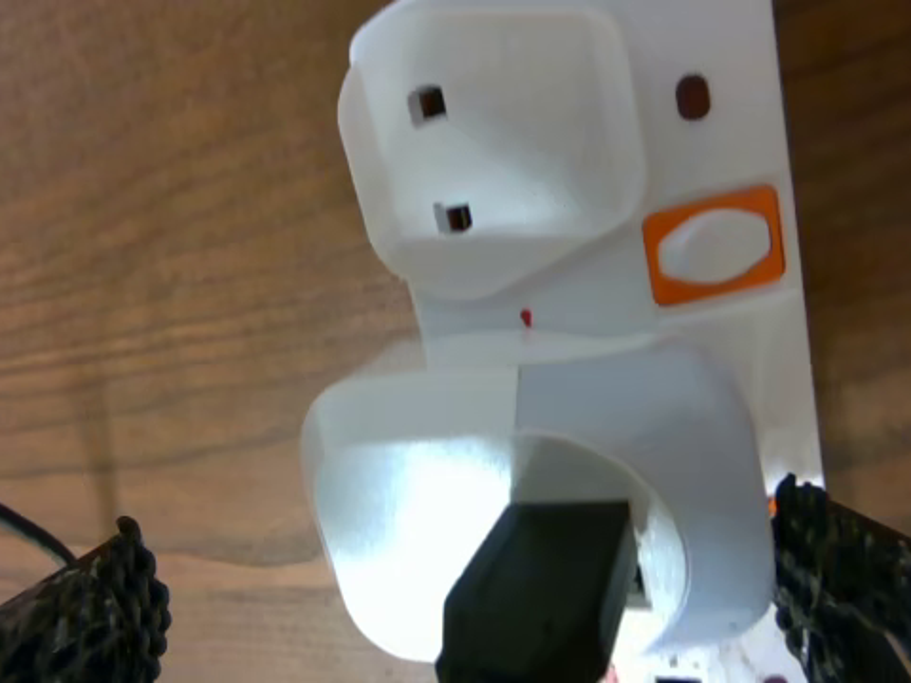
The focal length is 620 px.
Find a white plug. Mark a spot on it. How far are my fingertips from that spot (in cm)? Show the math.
Where the fingertips would meet: pixel (438, 565), depth ≈ 9.5 cm
White plug: pixel (490, 120), depth ≈ 9.5 cm
Forward = object depth − fingertip depth = 9.5 − 9.5 = 0.0 cm
Right of the fingertips ≈ 0.8 cm
Down from the fingertips ≈ -6.9 cm
Total distance = √(forward² + right² + down²) = √(0.0² + 0.8² + (-6.9)²) = 6.9 cm
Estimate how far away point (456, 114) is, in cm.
9.7
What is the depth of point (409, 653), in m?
0.103
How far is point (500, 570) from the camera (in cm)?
6.6
